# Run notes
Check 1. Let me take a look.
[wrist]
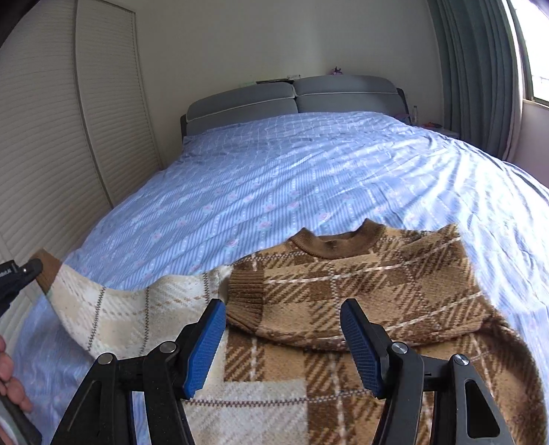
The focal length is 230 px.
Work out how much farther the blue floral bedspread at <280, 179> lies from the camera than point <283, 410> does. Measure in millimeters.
446 mm.
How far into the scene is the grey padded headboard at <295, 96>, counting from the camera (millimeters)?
1631 mm.
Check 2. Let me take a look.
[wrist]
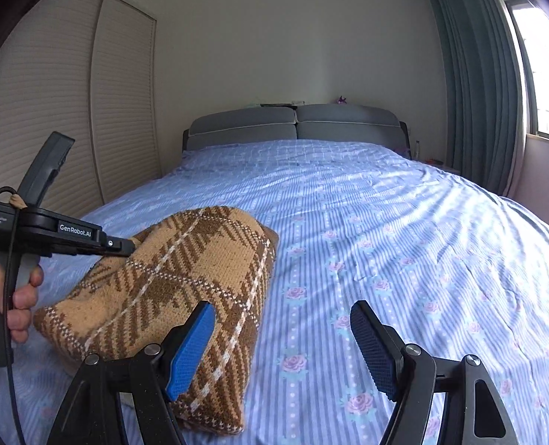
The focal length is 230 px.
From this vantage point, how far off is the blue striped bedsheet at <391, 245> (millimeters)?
320 mm.
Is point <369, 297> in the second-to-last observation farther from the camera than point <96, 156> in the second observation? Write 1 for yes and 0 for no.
0
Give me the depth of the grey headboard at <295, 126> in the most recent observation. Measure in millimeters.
1701 mm.
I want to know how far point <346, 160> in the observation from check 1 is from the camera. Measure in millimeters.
656 mm.
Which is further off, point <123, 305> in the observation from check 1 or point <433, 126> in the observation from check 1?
Point <433, 126> in the observation from check 1.
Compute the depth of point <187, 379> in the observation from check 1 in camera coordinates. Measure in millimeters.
59 mm.
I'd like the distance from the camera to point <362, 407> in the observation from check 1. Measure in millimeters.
141 mm.
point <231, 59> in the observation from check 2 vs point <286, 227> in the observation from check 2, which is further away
Point <231, 59> in the observation from check 2.
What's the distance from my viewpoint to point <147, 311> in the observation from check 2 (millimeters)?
137 mm.
